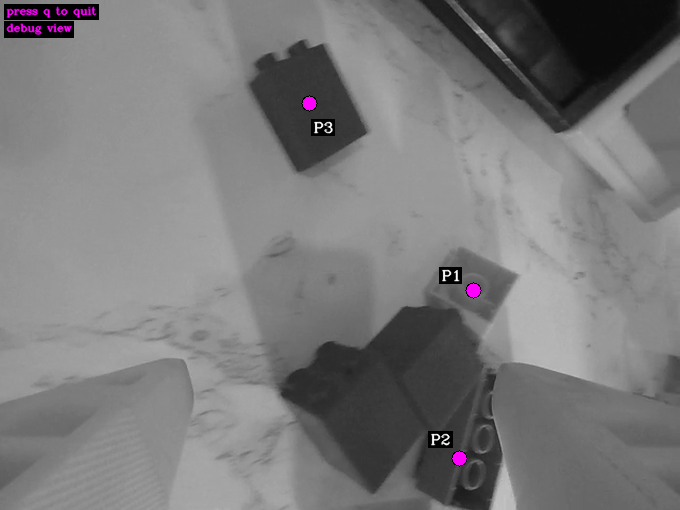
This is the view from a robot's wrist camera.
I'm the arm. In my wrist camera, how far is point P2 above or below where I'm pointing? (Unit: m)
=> Down 0.094m
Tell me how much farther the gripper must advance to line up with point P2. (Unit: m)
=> Approx. 0.045m
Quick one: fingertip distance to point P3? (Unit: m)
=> Approx. 0.104m
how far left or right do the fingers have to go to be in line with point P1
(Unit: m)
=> Right 0.061m
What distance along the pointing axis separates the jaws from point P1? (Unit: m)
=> Approx. 0.096m
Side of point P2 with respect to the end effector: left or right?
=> Right
